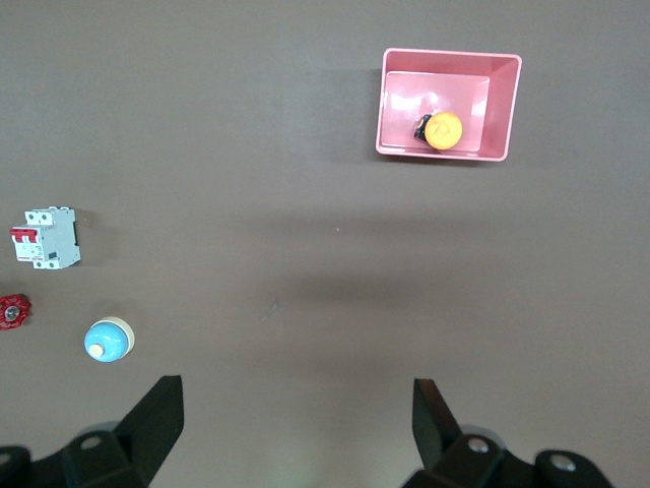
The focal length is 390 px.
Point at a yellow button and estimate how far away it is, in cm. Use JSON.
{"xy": [443, 131], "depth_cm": 41.7}
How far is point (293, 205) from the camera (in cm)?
52.7
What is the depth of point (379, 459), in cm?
61.9
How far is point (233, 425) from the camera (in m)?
0.618
